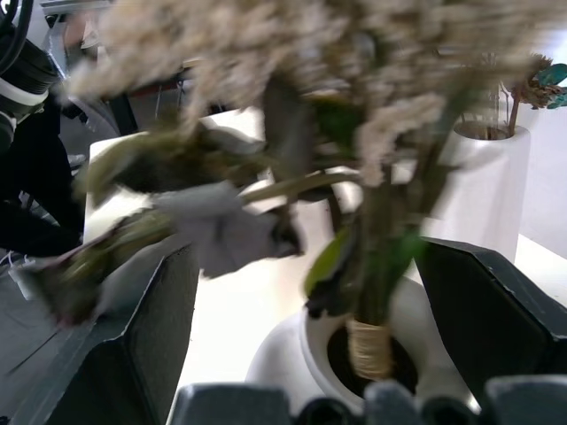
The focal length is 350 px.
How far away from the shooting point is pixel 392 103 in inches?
2.77

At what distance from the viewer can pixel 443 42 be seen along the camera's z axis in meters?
0.067

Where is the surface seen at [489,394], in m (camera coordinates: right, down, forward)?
(0.028, 0.024, 0.046)

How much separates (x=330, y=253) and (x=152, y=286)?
4.6 cm

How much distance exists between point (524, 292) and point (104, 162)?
0.334 ft

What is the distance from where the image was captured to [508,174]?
0.610 feet

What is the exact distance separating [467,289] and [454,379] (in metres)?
0.033

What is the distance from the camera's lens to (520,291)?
65 millimetres

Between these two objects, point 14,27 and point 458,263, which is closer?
point 458,263

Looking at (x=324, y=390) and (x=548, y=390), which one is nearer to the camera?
(x=548, y=390)

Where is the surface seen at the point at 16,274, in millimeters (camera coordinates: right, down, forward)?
(-79, 19, 104)

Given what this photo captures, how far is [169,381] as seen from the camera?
0.242ft

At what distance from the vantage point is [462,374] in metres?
0.080

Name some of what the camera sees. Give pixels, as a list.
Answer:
- bound stems (368, 347)

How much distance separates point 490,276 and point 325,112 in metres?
0.047

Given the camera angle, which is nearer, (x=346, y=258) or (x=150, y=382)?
(x=150, y=382)

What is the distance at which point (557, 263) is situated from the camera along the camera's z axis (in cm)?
29.5

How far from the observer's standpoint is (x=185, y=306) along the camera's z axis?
0.088 meters
